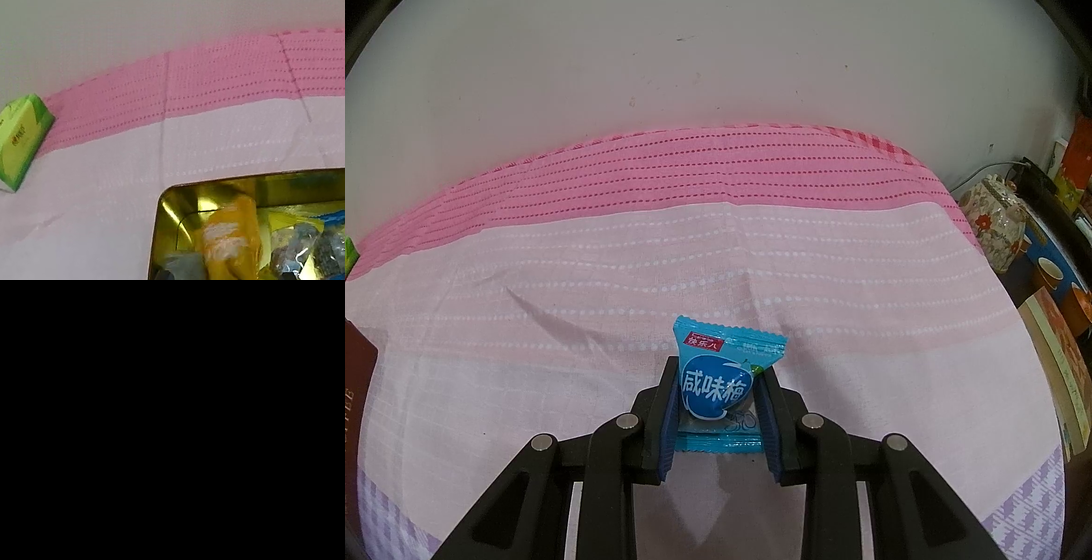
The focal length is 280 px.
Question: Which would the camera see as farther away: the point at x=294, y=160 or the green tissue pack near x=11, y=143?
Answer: Farther: the green tissue pack near x=11, y=143

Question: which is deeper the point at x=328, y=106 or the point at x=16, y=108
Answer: The point at x=16, y=108 is the farther one.

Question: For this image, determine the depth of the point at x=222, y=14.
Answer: I'd estimate 14.7 inches.

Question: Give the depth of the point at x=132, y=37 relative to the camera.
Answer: I'd say 16.1 inches.

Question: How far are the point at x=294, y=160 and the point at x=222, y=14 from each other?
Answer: Estimated: 9.7 inches.

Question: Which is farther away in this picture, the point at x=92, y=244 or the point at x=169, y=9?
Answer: The point at x=169, y=9 is more distant.

